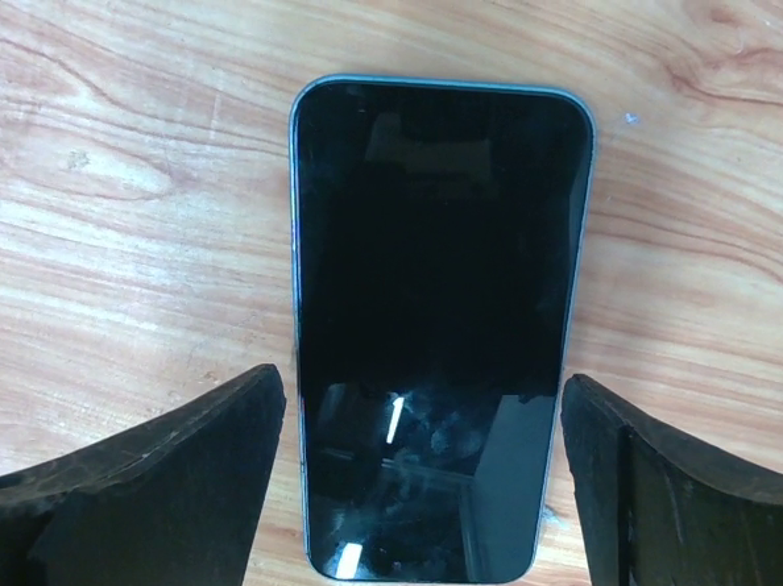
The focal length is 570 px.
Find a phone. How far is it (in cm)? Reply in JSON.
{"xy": [442, 165], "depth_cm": 13.5}
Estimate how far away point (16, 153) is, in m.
0.137
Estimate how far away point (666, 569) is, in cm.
7.9
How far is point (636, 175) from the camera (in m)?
0.141
